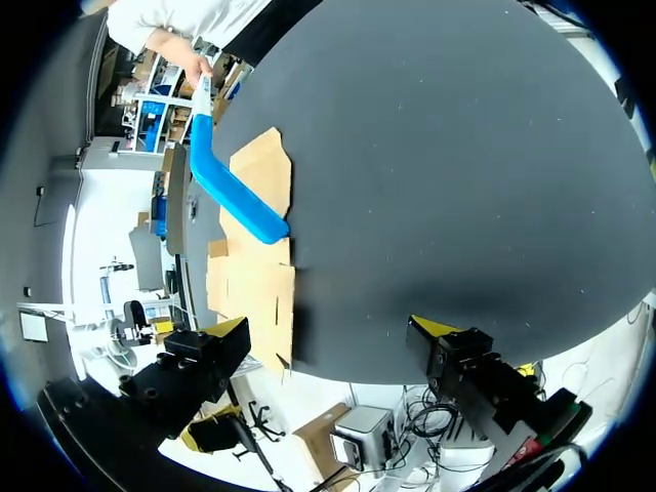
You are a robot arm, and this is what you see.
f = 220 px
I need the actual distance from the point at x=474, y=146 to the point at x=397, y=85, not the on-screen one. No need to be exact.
4 inches
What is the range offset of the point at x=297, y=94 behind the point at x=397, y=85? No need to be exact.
4 inches
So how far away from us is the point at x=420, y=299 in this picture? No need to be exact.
6 inches
